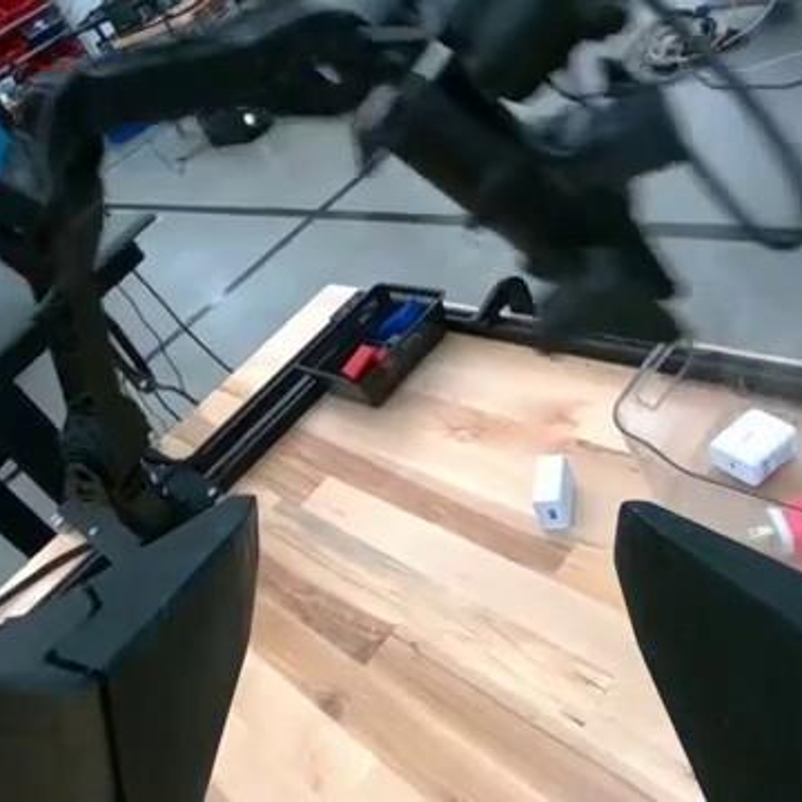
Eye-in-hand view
[INFO] distant one of the white block at <754, 446>, the black tray at <384, 337>: the black tray
[INFO] the white block at <754, 446> width, estimated: 5.5 cm
